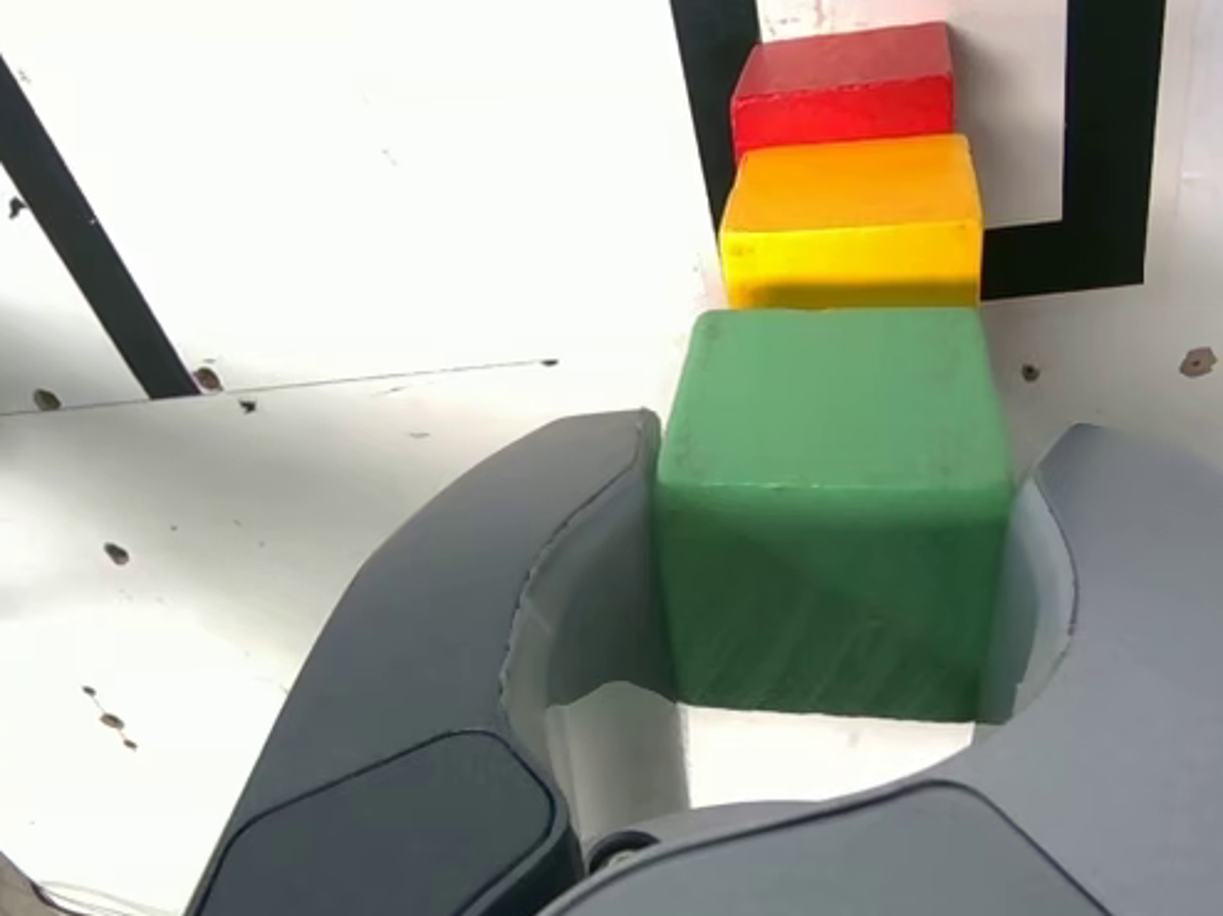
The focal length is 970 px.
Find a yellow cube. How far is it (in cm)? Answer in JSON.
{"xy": [870, 224], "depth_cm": 14.7}
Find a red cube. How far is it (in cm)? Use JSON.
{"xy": [880, 82], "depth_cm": 17.1}
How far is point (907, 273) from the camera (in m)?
0.149
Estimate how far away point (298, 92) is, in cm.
23.2
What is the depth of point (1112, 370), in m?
0.237
